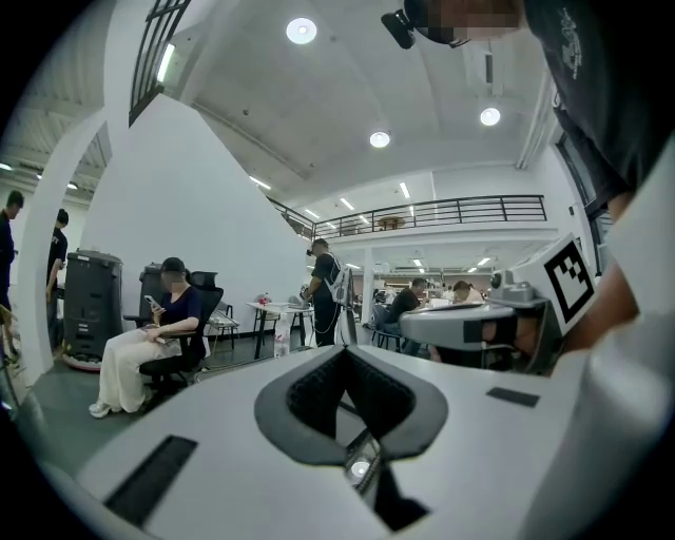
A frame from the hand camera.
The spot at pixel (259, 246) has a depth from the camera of 277 cm.
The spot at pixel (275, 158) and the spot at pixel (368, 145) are 354 cm apart.
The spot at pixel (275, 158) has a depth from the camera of 526 cm.
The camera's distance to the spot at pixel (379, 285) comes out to 484 cm.
